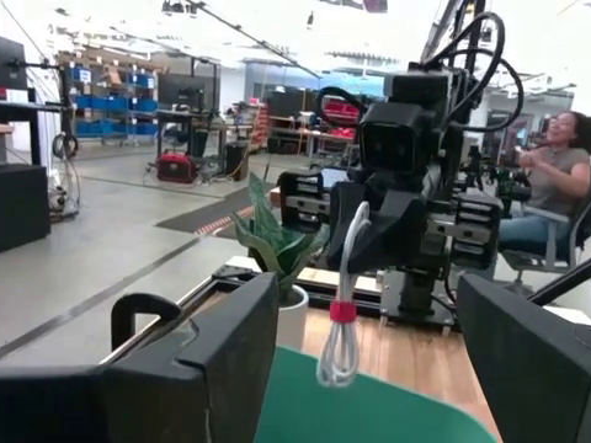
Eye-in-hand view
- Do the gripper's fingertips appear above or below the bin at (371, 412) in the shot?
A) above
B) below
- A) above
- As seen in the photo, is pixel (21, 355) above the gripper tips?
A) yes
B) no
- B) no
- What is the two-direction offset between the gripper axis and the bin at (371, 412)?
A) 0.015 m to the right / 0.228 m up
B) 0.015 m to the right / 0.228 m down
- B) 0.015 m to the right / 0.228 m down
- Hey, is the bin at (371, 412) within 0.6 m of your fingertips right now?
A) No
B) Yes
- B) Yes
